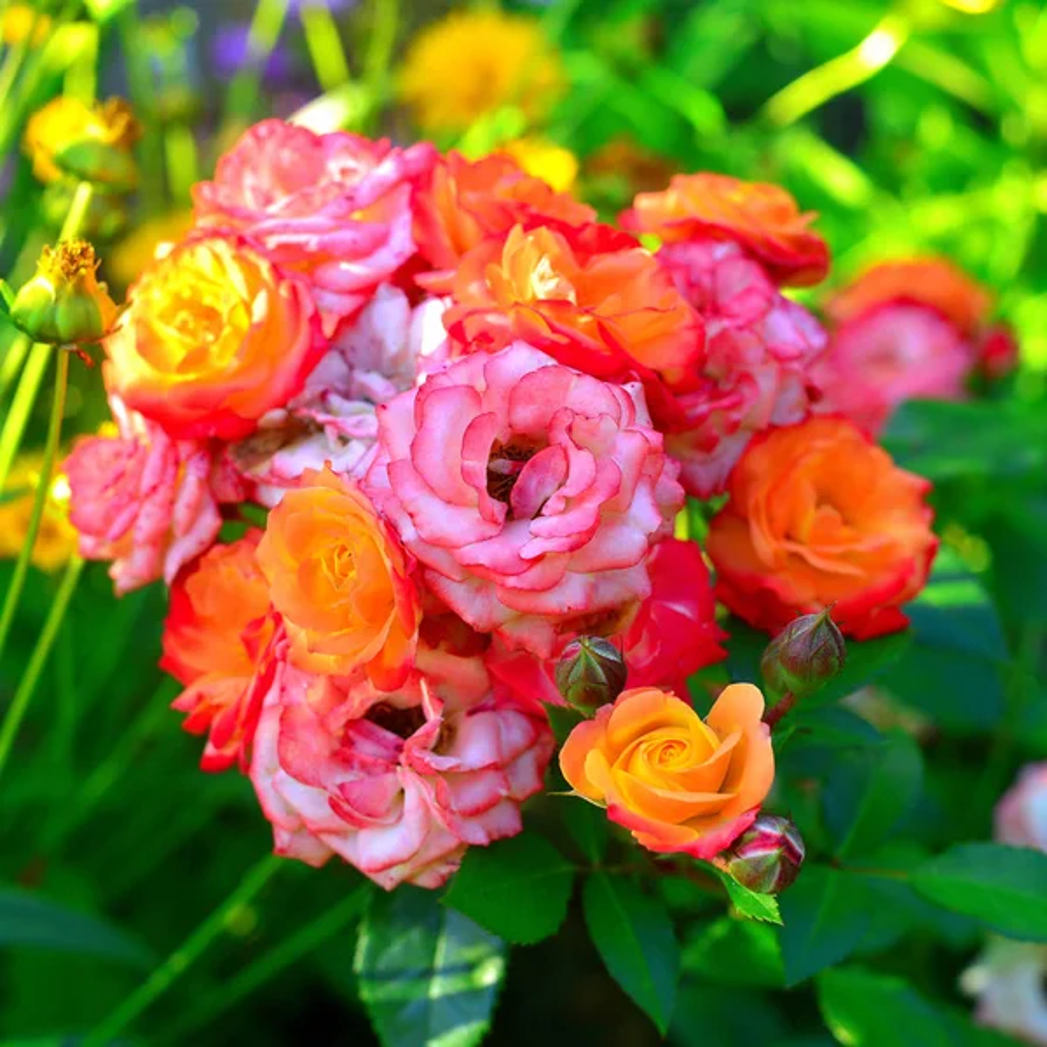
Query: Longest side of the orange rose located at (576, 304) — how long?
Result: 5.2 centimetres
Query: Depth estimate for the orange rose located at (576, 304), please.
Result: 41.4 centimetres
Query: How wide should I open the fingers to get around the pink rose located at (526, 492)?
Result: 6.0 centimetres
